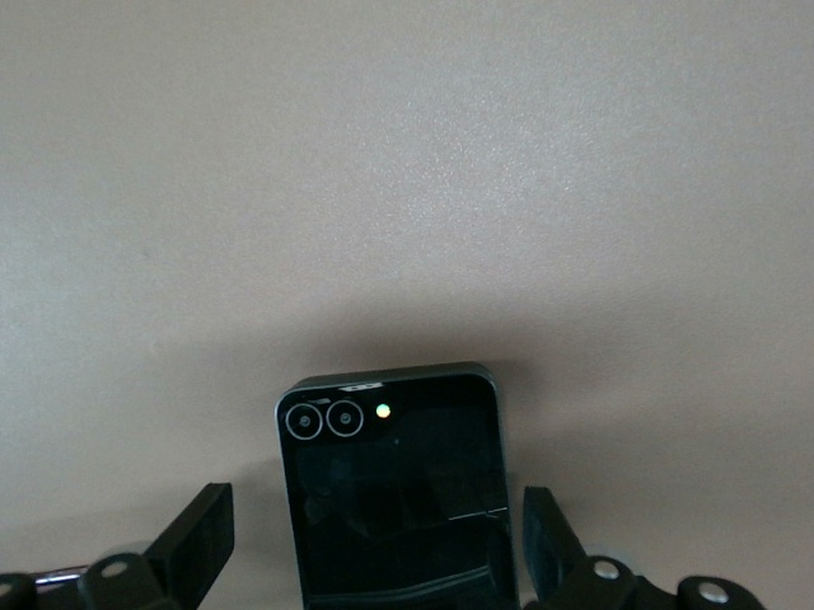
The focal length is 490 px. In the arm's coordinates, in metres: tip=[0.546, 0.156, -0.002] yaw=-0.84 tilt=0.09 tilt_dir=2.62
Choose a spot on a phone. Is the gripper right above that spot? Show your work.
Phone: at (394, 467)
Spot straight below the gripper: (380, 496)
Error right in the picture ≈ 0.006 m
Error up in the picture ≈ 0.013 m
Picture right, in the arm's axes = (cos(yaw), sin(yaw)) = (cos(-0.84), sin(-0.84)) = (0.667, -0.745)
Picture up, in the arm's axes = (-sin(yaw), cos(yaw)) = (0.745, 0.667)
Move = error right × picture right + error up × picture up = 0.006 × (0.667, -0.745) + 0.013 × (0.745, 0.667) = (0.014, 0.004) m
New position = tip + move = (0.546, 0.156) + (0.014, 0.004) = (0.560, 0.160) m
Length of the move = √(0.014² + 0.004²) = 0.015 m
Lined up (within 0.02 m)? 0.015 < 0.02, so yes
